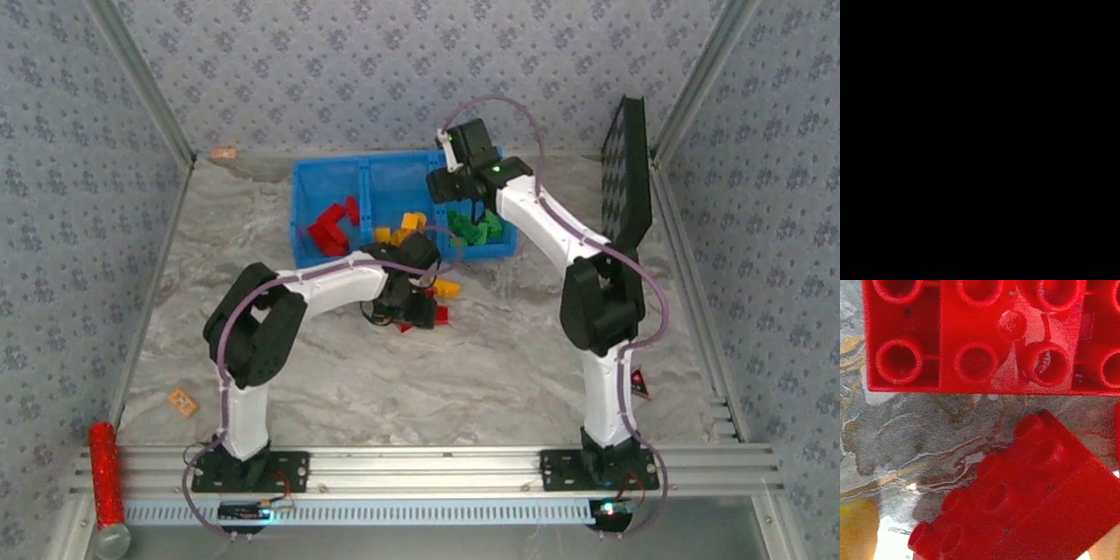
* **EE vertical move in image to aim at the red two-by-four brick near (x=1005, y=315):** Up.
